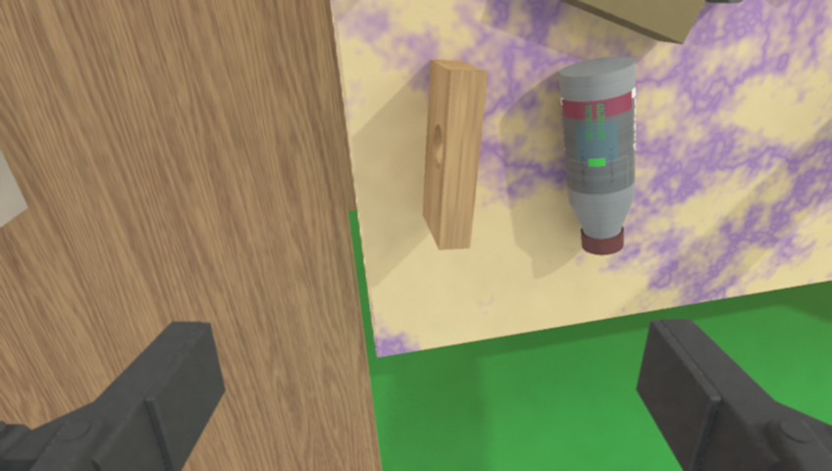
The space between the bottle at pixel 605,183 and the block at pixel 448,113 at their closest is 6cm.
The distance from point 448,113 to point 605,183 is 12cm.
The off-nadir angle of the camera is 28°.
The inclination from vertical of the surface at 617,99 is 87°.
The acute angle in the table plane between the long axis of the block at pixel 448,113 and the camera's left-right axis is 88°.
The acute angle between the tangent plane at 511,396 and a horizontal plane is 90°.
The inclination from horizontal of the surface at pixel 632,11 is 0°.
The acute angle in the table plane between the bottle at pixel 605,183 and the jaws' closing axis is 78°.
